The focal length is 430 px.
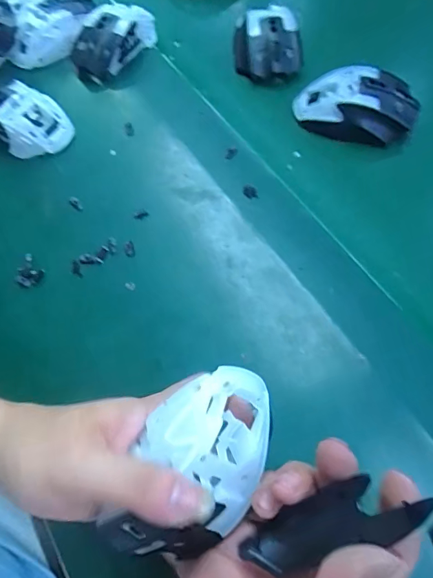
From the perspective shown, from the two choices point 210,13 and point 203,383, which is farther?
point 210,13

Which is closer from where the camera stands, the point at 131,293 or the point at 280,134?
the point at 131,293

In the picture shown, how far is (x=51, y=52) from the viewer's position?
0.479 metres

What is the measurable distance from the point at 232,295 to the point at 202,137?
0.566ft

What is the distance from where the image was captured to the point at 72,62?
0.478m

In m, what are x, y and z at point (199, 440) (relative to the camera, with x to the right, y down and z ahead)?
(-0.008, 0.074, 0.208)

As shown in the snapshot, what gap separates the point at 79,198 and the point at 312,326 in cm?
24.4

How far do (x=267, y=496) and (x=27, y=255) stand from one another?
0.281 metres

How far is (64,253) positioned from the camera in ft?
1.226

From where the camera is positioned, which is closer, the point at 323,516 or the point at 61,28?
the point at 323,516

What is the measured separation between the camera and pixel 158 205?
1.292 ft

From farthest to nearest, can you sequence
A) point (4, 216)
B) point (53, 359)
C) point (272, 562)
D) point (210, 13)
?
point (210, 13), point (4, 216), point (53, 359), point (272, 562)

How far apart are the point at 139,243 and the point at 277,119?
0.192 metres

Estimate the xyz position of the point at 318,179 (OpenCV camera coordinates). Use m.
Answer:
(0.098, -0.105, 0.407)

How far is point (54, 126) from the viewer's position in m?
0.432

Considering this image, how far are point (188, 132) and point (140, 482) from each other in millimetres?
343

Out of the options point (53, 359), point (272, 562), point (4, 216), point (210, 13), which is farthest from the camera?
point (210, 13)

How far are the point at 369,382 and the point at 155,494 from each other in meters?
0.190

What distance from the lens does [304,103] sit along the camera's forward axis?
17.08 inches

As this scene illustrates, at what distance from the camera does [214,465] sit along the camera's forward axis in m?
0.212

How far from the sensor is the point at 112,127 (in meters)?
0.439

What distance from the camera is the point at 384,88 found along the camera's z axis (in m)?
0.407

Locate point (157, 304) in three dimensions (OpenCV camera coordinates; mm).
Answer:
(-48, 12, 349)
